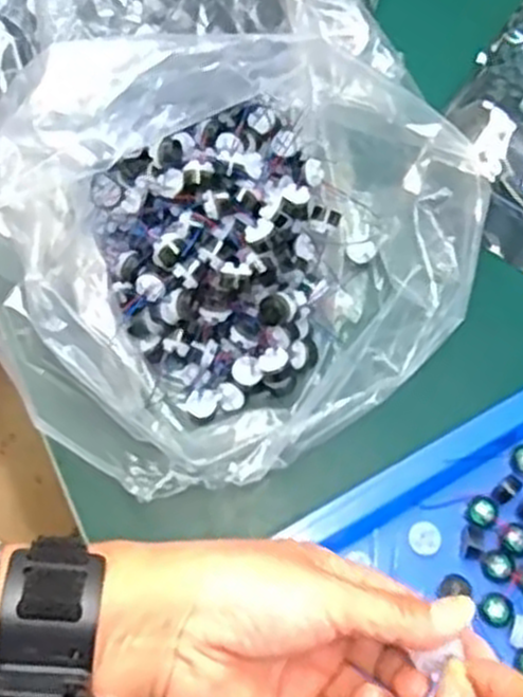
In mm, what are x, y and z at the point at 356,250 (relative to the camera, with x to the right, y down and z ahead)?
(71, -75, 631)

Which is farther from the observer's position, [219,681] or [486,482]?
[486,482]

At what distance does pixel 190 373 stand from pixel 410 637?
0.297m

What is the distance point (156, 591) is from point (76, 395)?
0.284 meters

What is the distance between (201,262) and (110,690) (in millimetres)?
319

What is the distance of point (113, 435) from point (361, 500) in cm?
17.5

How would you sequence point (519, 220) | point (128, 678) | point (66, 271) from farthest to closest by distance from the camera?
1. point (519, 220)
2. point (66, 271)
3. point (128, 678)

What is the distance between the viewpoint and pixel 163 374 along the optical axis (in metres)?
0.605

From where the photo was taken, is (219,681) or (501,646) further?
(501,646)

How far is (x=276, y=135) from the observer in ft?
1.974

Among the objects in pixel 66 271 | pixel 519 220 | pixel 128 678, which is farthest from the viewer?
pixel 519 220

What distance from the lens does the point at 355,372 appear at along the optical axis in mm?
606

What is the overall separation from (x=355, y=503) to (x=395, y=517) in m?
0.036

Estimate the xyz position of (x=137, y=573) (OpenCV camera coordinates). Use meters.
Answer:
(-0.047, 0.083, 0.323)

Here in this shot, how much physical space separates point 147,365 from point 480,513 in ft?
0.820

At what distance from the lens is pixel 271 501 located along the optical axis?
609 mm

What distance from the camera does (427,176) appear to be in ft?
2.168

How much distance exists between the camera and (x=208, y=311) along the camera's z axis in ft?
1.892

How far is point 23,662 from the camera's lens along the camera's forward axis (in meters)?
0.305

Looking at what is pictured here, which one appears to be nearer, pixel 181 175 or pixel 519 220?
pixel 181 175

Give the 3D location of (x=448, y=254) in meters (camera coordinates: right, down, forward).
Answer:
(0.132, -0.068, 0.596)

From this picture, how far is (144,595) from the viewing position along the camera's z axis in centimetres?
32.1

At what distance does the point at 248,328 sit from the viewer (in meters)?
0.577
